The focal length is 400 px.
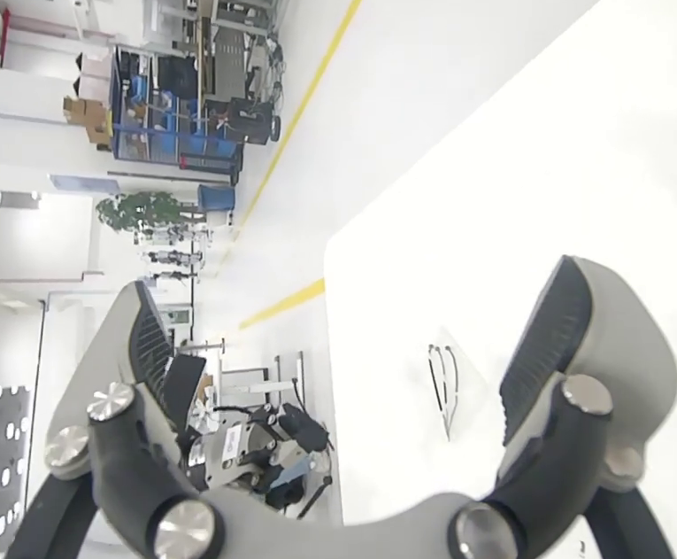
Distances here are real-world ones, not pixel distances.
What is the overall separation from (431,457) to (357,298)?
0.899 feet

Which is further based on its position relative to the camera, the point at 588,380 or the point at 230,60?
the point at 230,60

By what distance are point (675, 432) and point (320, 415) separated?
8.831 ft

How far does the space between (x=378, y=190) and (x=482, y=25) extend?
87.4 centimetres

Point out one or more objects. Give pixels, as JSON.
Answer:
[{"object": "spare ties", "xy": [448, 386]}]

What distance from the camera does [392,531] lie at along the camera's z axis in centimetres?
6.3

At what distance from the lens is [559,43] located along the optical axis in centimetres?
30.8

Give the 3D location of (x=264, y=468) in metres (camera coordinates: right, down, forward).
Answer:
(-0.072, 0.182, 0.395)

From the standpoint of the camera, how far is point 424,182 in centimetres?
48.9

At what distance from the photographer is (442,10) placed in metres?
1.531

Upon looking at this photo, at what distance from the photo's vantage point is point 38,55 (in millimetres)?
5074

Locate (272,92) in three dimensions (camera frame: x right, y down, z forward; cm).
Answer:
(-67.5, -190.9, 388.7)

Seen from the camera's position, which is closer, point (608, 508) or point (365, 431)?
point (608, 508)

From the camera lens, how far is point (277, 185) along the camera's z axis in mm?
3814

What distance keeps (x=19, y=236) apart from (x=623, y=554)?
739.6 centimetres

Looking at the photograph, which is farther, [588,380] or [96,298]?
[96,298]

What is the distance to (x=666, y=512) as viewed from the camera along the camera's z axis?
0.250 metres

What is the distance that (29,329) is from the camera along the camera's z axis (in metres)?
5.658
